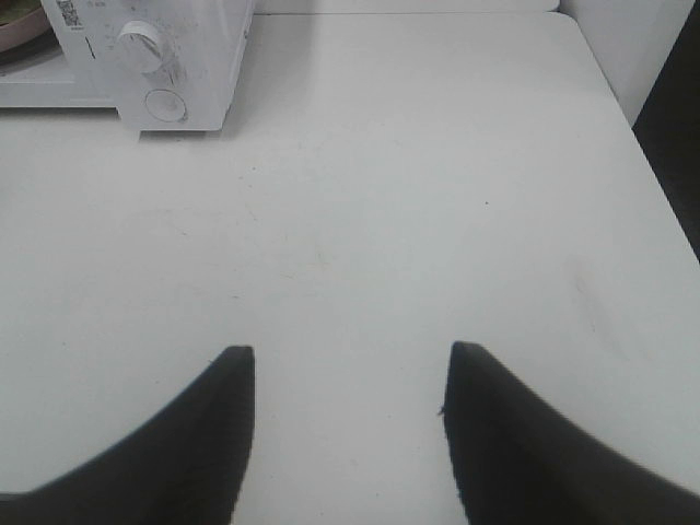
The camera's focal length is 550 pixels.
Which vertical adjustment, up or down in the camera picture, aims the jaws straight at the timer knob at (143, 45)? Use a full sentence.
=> As shown by the wrist cam, the gripper reaches the timer knob at (143, 45) in aim by moving up.
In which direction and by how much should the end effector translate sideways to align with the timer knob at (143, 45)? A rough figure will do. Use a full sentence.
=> For the fingers to line up with the timer knob at (143, 45), the hand should shift 15 centimeters left.
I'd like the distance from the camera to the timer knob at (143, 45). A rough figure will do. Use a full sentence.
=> The picture puts the timer knob at (143, 45) at a depth of 43 centimeters.
